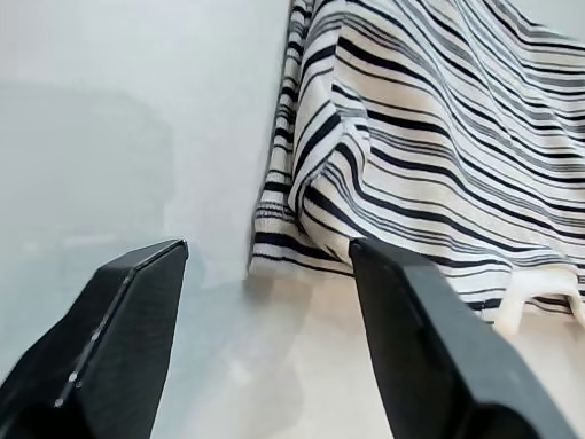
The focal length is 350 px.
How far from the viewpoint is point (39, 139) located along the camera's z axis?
92 mm

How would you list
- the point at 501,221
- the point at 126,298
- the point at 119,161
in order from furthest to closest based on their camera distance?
the point at 501,221
the point at 119,161
the point at 126,298

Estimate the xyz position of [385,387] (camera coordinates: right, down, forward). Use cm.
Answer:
(2.0, 3.6, 7.5)

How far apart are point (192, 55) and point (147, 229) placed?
0.214ft

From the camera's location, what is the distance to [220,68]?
129mm

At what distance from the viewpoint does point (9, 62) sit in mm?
92

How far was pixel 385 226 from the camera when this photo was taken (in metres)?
0.149

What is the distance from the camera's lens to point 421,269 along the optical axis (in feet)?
0.243

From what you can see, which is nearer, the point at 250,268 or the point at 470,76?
the point at 250,268

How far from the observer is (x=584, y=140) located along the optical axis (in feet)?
0.960

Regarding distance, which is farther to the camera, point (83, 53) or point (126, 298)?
point (83, 53)

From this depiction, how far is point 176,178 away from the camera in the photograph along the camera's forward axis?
111 millimetres

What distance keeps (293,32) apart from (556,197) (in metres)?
0.222

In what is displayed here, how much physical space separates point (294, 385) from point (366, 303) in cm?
5.1

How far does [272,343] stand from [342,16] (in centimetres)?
14.0

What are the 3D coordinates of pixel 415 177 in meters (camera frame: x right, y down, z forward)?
(0.056, -0.019, 0.164)

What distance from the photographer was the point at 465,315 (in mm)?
63

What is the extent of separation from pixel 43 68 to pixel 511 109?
10.88 inches

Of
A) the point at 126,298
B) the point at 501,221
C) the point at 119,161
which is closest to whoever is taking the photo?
the point at 126,298

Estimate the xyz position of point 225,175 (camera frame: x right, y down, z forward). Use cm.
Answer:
(-2.4, -1.5, 12.1)

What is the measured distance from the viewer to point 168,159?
11.0cm

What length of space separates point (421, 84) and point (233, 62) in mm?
90

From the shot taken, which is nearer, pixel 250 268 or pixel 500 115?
pixel 250 268
